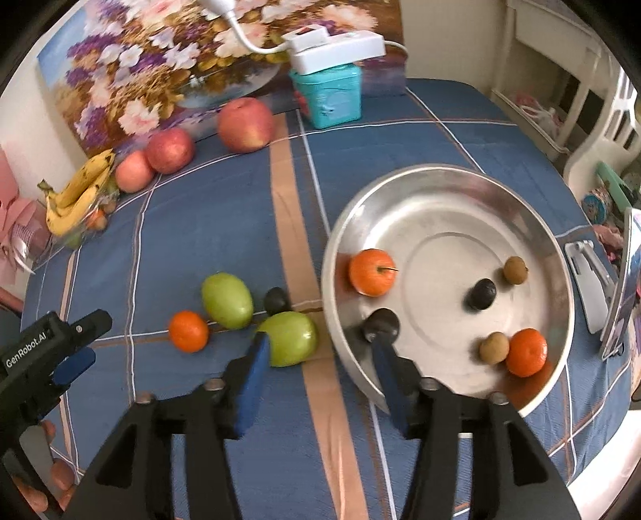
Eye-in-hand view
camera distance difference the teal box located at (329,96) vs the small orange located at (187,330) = 2.8 inches
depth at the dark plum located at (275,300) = 7.3 inches
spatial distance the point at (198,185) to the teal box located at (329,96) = 8.0 inches
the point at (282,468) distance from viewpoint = 5.9 inches
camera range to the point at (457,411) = 2.2 inches
